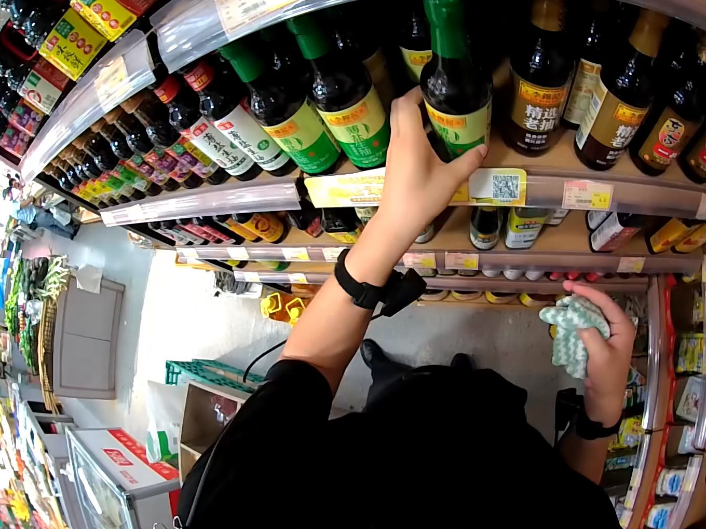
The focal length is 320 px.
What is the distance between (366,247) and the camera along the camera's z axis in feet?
1.153

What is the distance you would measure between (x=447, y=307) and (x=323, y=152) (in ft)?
4.288

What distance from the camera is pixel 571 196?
0.331 meters

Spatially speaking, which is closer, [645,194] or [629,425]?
[645,194]

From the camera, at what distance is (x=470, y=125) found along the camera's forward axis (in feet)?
0.866

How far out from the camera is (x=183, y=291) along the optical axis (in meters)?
2.172

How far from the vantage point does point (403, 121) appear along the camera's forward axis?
28.6 centimetres

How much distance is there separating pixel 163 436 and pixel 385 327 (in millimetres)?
1218

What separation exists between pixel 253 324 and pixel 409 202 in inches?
71.26

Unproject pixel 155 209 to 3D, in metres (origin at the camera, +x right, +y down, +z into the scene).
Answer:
(-0.438, -0.116, 0.598)

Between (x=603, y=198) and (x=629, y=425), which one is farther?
(x=629, y=425)

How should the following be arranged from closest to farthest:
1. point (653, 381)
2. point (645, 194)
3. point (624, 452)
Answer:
point (645, 194) → point (653, 381) → point (624, 452)

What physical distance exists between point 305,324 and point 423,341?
4.127ft

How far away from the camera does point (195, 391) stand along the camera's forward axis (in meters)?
1.140

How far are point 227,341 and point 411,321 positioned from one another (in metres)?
1.185

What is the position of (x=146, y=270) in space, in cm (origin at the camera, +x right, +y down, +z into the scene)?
(-193.2, 6.3, 252.0)

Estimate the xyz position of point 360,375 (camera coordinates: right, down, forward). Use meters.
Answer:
(0.030, 0.572, 1.581)

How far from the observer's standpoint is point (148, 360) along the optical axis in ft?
7.035

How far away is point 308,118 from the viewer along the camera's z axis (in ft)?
1.089

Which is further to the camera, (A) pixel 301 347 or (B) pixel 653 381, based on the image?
(B) pixel 653 381

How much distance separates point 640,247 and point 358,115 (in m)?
0.678

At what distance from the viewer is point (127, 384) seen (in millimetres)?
2207

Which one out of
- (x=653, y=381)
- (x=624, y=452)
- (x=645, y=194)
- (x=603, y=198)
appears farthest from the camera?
(x=624, y=452)
